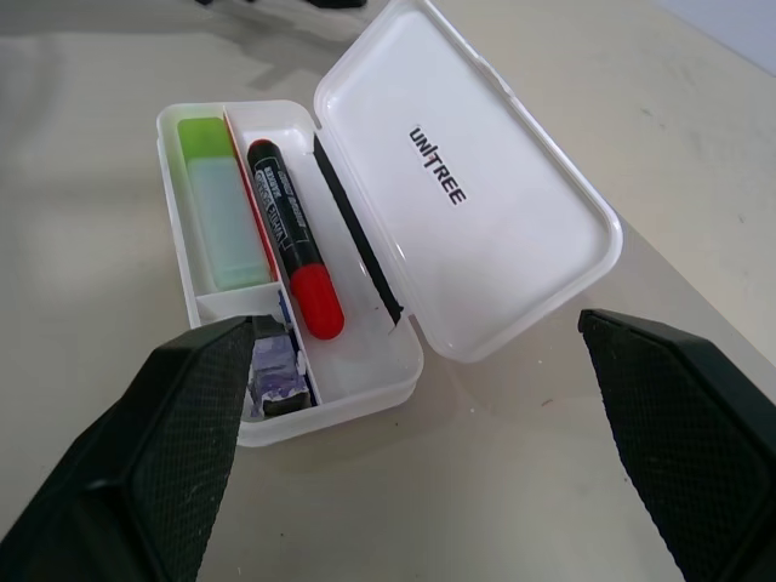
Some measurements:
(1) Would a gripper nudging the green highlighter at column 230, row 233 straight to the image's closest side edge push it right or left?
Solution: Left.
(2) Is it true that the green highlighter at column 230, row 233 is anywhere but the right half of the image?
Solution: Yes.
